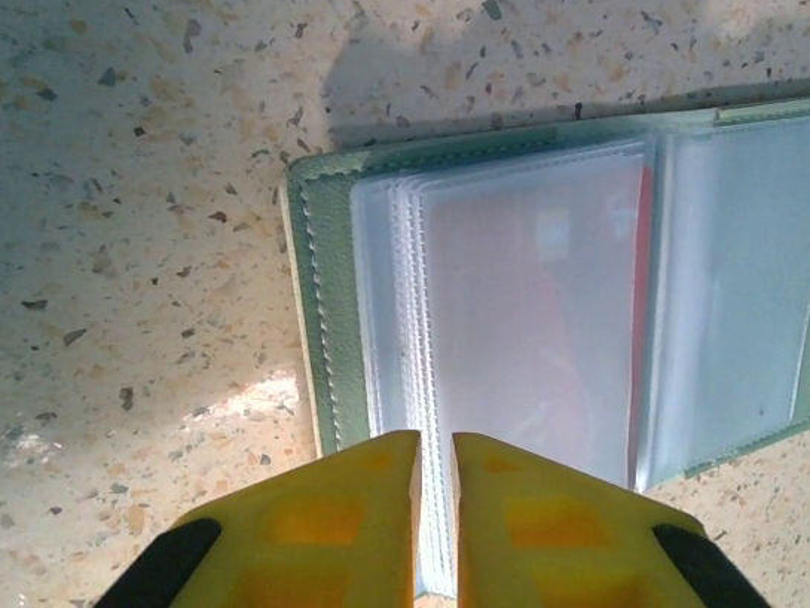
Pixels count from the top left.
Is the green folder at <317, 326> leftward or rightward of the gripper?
left
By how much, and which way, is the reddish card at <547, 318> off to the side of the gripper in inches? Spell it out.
one inch to the right
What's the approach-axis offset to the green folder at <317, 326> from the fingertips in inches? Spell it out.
one inch
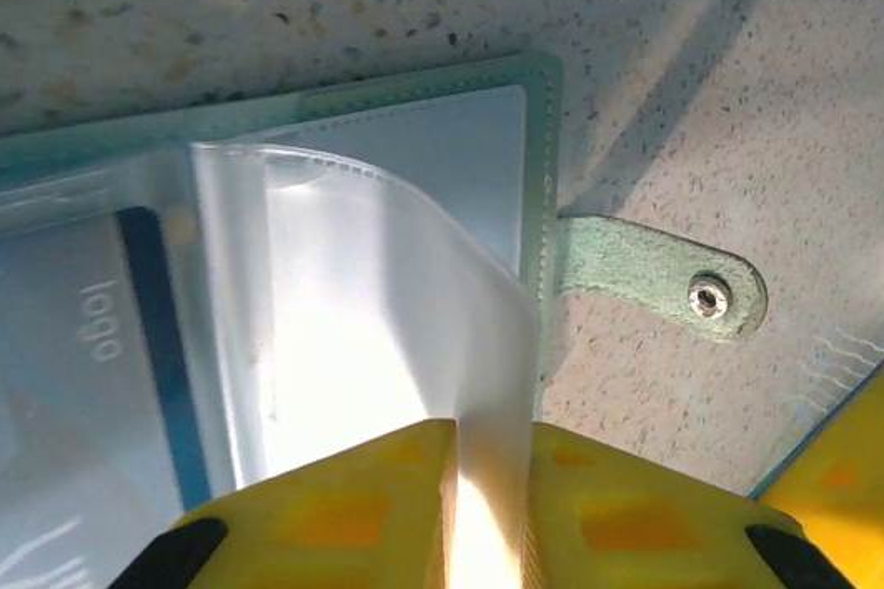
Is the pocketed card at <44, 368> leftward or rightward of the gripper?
left
